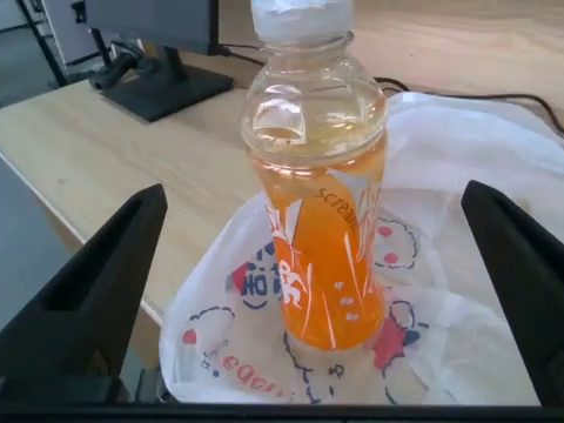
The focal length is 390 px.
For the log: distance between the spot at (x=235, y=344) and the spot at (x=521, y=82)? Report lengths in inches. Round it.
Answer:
Just about 18 inches.
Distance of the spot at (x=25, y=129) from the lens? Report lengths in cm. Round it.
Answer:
65 centimeters from the camera.
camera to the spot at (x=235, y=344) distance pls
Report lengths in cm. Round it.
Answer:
Somewhere near 20 centimeters.
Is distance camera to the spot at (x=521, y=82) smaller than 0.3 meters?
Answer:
no
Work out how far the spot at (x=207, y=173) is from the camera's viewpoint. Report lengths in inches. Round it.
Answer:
About 18 inches.
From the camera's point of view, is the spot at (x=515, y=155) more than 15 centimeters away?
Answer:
yes
